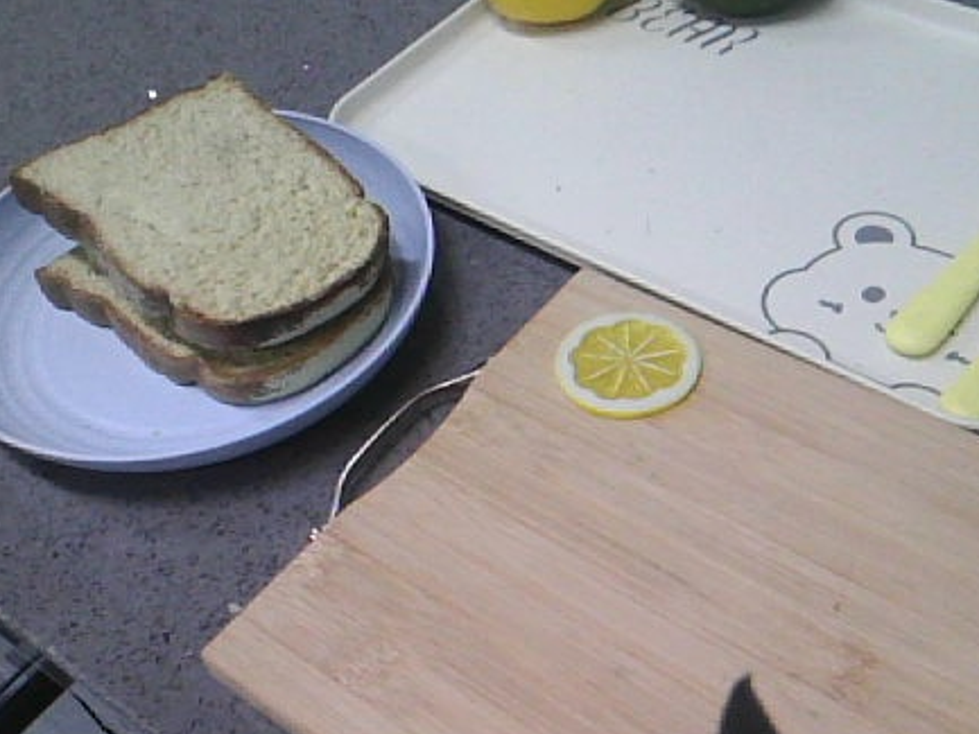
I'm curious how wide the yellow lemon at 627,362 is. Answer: My estimate is 2.3 inches.
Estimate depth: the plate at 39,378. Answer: The depth is 19.6 inches.
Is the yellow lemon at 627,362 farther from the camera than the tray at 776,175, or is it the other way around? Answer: I'd go with the tray.
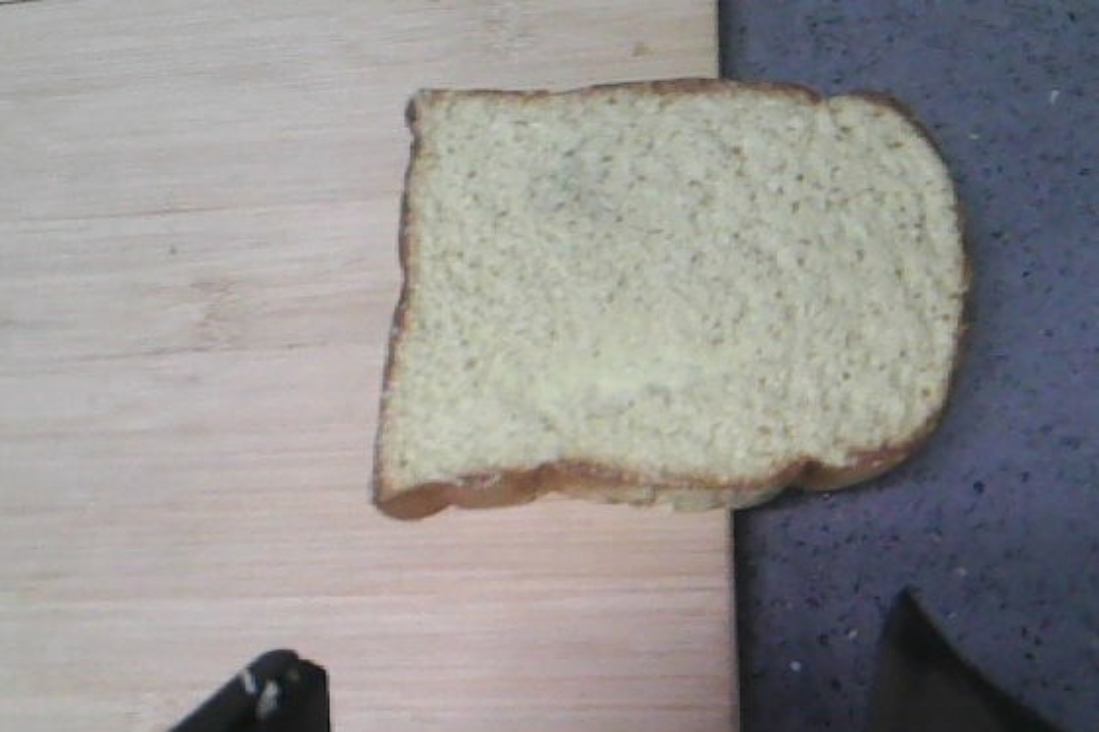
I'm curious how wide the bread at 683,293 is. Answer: My estimate is 5.4 inches.
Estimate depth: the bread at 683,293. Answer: The depth is 9.3 inches.
